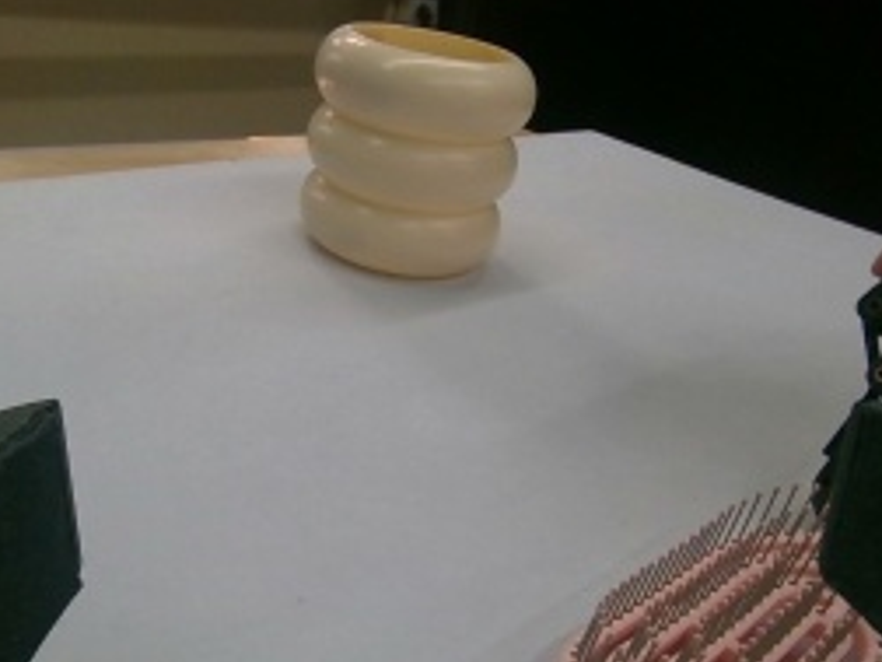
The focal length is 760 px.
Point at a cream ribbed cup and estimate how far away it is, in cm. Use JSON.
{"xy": [425, 89], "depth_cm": 31.7}
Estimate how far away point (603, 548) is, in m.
0.230
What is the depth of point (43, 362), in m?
0.266
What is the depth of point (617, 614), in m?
0.200
